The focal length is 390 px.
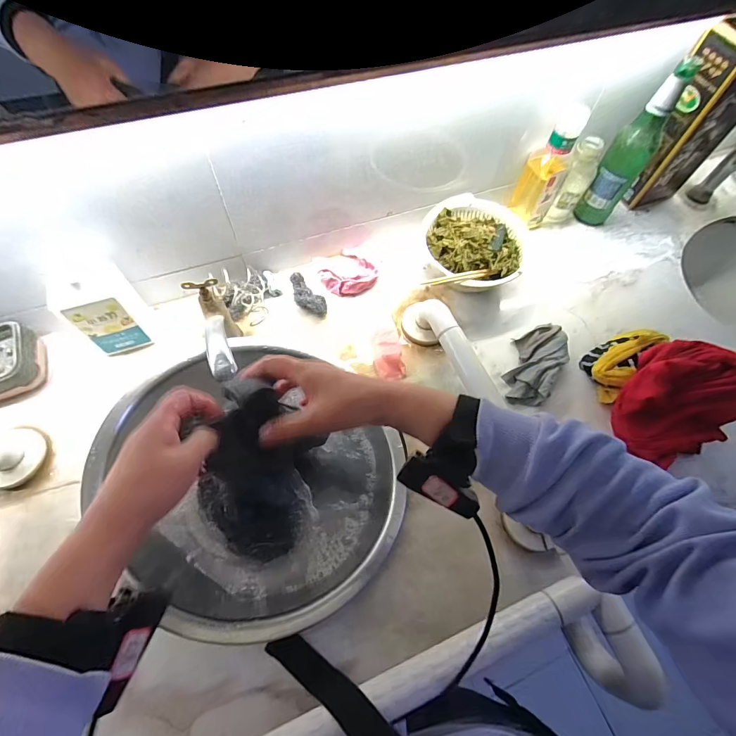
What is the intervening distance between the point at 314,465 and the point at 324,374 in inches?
10.75

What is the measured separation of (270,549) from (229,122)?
51.9cm

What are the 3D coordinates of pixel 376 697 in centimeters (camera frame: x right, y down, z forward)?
(0.8, 30.9, 36.7)

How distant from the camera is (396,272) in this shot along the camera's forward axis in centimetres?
67.9

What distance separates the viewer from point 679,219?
0.80m

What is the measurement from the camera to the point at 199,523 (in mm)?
522

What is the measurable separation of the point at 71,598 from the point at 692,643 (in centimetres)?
34.2

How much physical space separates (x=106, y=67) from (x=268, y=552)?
2.205 feet

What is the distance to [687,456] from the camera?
558 mm

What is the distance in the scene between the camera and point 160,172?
463 mm

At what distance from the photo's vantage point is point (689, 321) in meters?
0.63

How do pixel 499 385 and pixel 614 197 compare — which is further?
pixel 614 197

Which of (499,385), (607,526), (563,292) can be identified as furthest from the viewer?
(563,292)

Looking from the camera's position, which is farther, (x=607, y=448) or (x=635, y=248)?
(x=635, y=248)

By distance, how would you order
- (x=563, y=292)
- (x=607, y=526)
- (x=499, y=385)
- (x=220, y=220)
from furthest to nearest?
(x=563, y=292) > (x=499, y=385) > (x=220, y=220) > (x=607, y=526)

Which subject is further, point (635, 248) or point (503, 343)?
point (635, 248)

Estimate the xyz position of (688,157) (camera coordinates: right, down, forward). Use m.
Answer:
(0.570, -0.374, 0.696)

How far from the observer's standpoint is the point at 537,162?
654 millimetres

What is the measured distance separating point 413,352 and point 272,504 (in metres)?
0.30

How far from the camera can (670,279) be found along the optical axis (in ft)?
2.28

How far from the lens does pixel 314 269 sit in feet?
2.16

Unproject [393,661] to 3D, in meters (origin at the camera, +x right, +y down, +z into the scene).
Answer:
(0.028, 0.325, 0.434)

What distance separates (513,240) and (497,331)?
0.15 m
